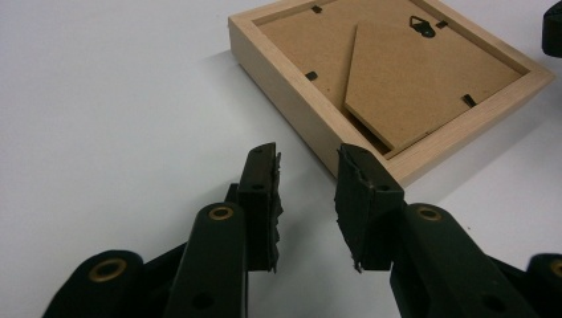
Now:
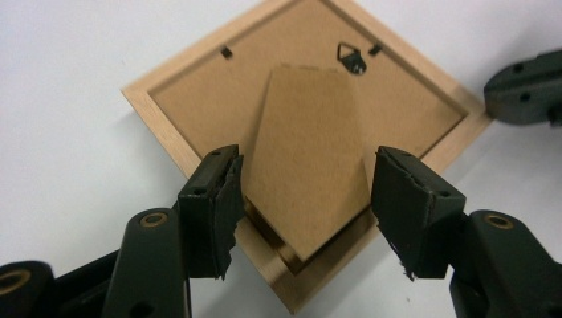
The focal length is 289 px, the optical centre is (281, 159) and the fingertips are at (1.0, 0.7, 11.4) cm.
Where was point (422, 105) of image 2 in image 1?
[485, 64]
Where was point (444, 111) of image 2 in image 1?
[506, 70]
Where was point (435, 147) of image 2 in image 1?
[500, 91]
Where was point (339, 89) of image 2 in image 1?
[415, 43]
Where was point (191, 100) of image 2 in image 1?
[286, 34]
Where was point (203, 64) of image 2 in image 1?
[296, 13]
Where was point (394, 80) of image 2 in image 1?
[459, 44]
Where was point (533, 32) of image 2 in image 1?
out of view
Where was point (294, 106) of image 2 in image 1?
[379, 50]
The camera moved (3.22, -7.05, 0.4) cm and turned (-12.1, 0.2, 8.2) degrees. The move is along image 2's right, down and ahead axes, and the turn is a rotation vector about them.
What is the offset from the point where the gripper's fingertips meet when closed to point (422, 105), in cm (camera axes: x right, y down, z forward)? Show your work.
Same point in image 1: (485, 64)
Lens distortion: small
With the camera's turn undone = (485, 64) rotated by (12.1, -0.2, -8.2) degrees = (484, -42)
Parallax in y = -42 - 105 = -147 px
Pixels from centre = -42 - 159 = -201 px
Depth = (focal length * move down - pixels from centre * move ahead) / parallax = (289 * (-7.05) - (-201) * 0.4) / (-147) = (-2037.45 - (-80.4)) / (-147) = -1957.05 / (-147) = 13.3 cm
Right of the camera = (x - centre x) * depth / focal length = (422 - 281) * 13.3 / 289 = 6.5 cm
Down from the camera = (y - centre y) * depth / focal length = (105 - 159) * 13.3 / 289 = -2.5 cm
From the fingertips = (right, down, depth) - fingertips = (6.5, -2.5, 13.3) - (1.0, 0.7, 11.4) = (5.5, -3.2, 1.9) cm
Would closing now pinch that exact spot? no
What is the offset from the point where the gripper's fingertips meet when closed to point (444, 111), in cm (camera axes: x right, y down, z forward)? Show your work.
Same point in image 1: (506, 70)
Lens distortion: small
With the camera's turn undone = (506, 70) rotated by (12.1, -0.2, -8.2) degrees = (507, -38)
Parallax in y = -38 - 111 = -149 px
Pixels from centre = -38 - 159 = -197 px
Depth = (focal length * move down - pixels from centre * move ahead) / parallax = (289 * (-7.05) - (-197) * 0.4) / (-149) = (-2037.45 - (-78.8)) / (-149) = -1958.65 / (-149) = 13.1 cm
Right of the camera = (x - centre x) * depth / focal length = (444 - 281) * 13.1 / 289 = 7.4 cm
Down from the camera = (y - centre y) * depth / focal length = (111 - 159) * 13.1 / 289 = -2.2 cm
From the fingertips = (right, down, depth) - fingertips = (7.4, -2.2, 13.1) - (1.0, 0.7, 11.4) = (6.4, -2.9, 1.7) cm
Would closing now pinch that exact spot? no
